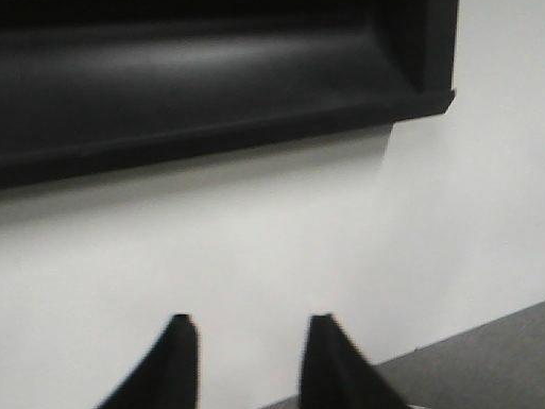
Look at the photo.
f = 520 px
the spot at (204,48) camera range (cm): 39.6
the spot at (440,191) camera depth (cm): 59.1
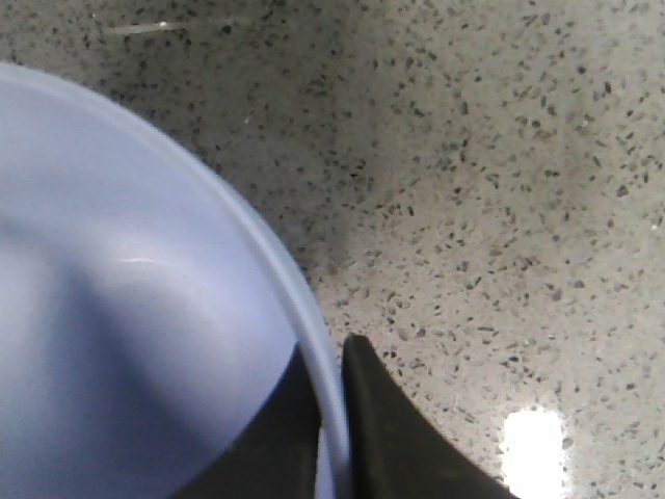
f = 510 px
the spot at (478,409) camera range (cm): 15.6
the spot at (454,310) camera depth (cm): 15.4
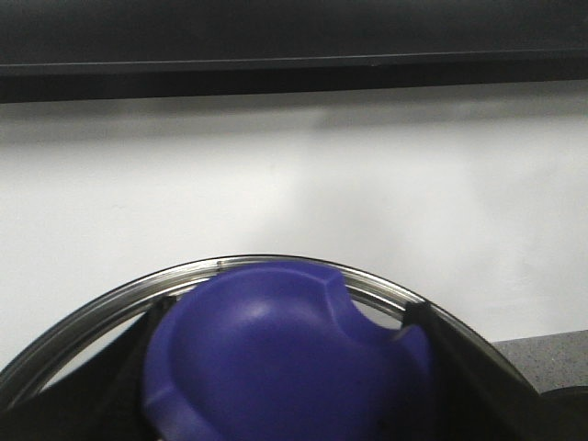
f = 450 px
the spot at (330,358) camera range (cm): 10.4
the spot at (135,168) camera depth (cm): 36.3
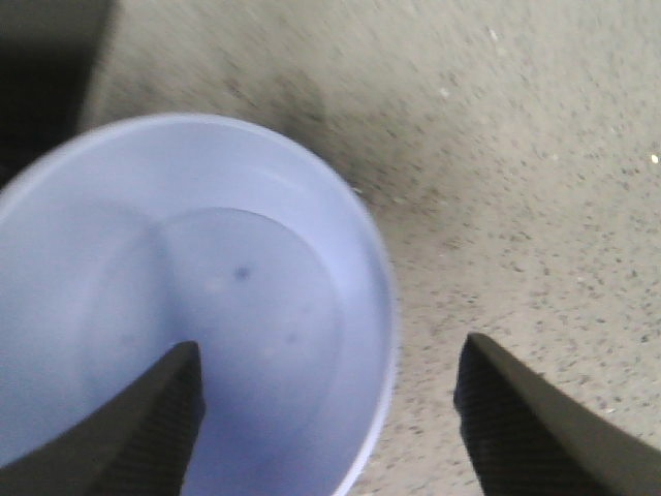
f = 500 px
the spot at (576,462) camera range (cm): 6.7
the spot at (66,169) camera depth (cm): 18.2
